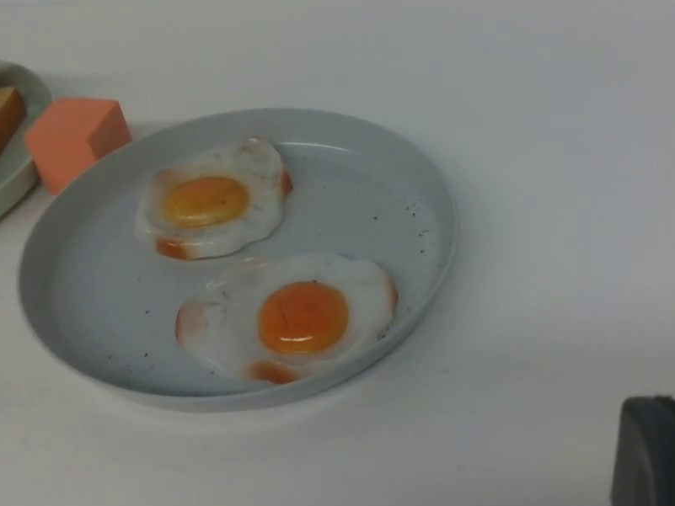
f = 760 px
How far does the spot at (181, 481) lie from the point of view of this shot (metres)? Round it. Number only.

0.27

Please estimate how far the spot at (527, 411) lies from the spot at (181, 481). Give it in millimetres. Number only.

126

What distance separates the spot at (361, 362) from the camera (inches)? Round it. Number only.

11

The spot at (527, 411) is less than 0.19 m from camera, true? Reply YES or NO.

NO

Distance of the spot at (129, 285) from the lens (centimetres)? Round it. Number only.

34

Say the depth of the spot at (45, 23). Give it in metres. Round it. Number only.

0.56

